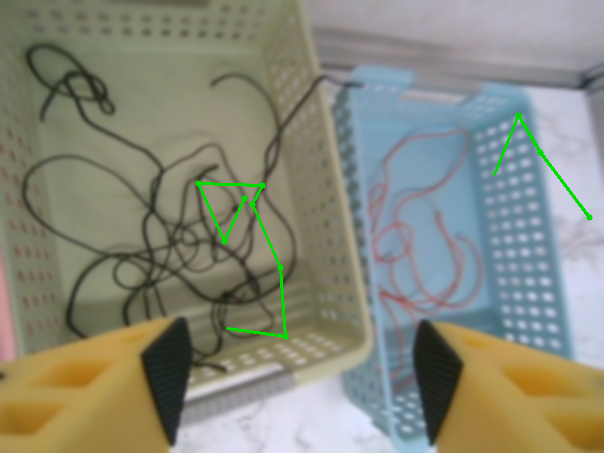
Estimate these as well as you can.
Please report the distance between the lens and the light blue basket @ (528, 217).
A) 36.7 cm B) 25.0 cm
A
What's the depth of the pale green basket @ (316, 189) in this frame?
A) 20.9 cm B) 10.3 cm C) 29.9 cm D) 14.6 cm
C
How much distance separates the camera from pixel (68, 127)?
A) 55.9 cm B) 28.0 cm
B
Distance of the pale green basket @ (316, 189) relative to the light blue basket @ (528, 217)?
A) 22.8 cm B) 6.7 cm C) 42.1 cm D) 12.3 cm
A
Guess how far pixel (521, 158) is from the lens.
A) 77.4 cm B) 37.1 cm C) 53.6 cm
B
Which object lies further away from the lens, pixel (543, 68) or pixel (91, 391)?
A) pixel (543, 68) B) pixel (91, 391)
A
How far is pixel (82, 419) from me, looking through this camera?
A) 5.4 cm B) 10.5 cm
A
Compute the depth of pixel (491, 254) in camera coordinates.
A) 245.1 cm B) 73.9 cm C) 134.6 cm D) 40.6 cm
D
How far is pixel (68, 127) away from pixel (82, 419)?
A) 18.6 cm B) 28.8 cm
B
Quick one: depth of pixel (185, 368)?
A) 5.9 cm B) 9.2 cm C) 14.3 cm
B
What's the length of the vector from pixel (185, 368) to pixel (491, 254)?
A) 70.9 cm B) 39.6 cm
B
